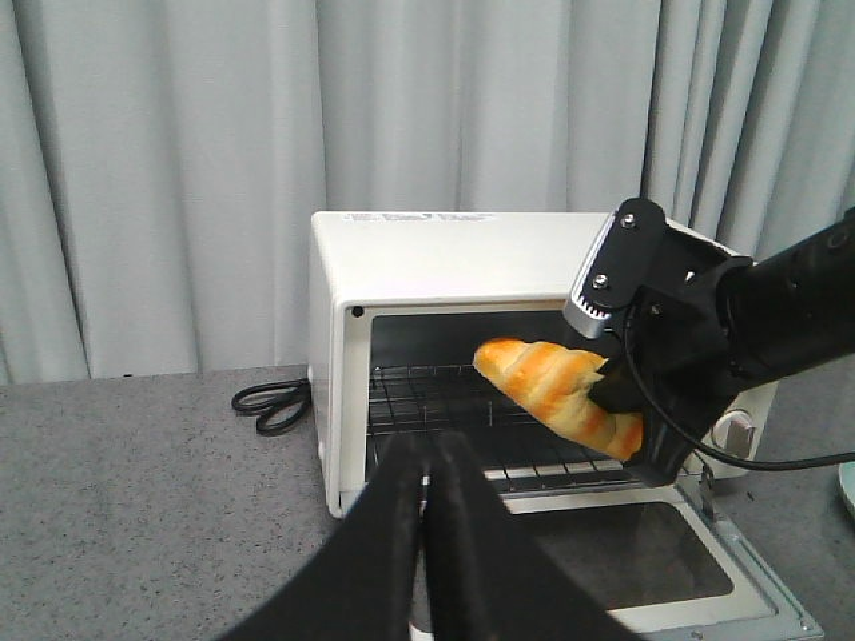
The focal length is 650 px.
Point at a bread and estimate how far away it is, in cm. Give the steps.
Location: (548, 377)
Edges: (542, 421), (591, 353)
Size in pixels = sqrt((591 - 542)^2 + (421 - 353)^2) = 84 px
Actual size ≈ 5.8 cm
Distance from the camera = focal length * actual size / size in pixels = 650 * 5.8 / 84 = 44.9 cm
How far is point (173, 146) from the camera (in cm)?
63.0
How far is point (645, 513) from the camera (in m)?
0.52
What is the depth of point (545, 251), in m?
0.52
